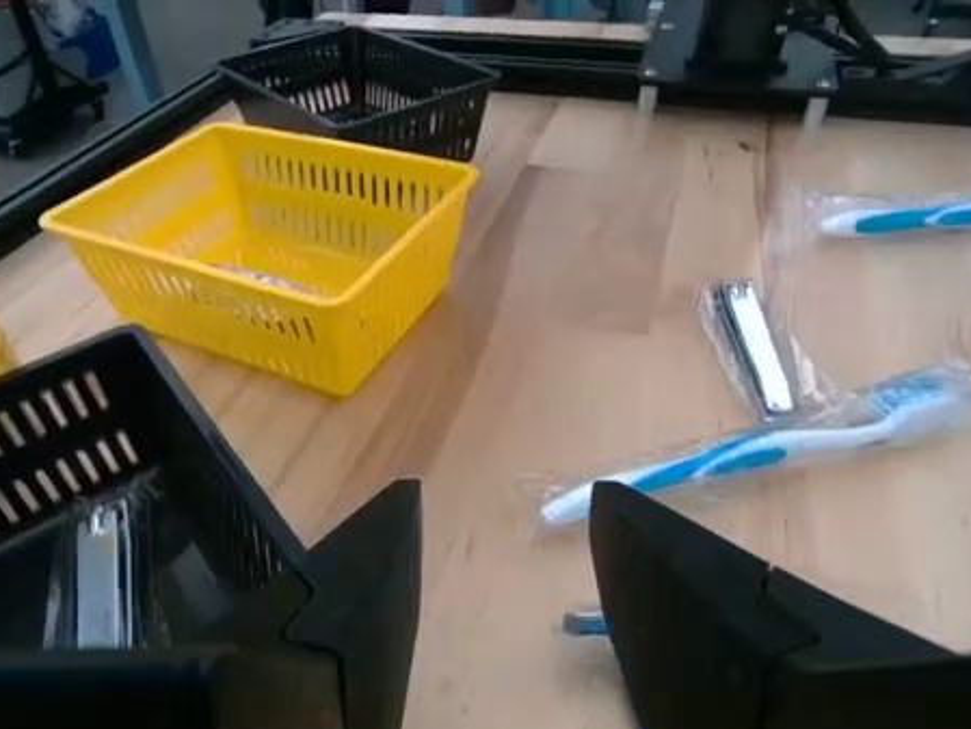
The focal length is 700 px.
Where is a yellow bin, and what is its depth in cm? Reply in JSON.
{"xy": [264, 241], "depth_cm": 36.7}
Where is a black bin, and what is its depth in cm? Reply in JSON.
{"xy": [351, 85], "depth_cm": 49.7}
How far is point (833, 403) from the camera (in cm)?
23.8
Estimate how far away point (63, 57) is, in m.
2.67
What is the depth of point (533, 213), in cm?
38.2
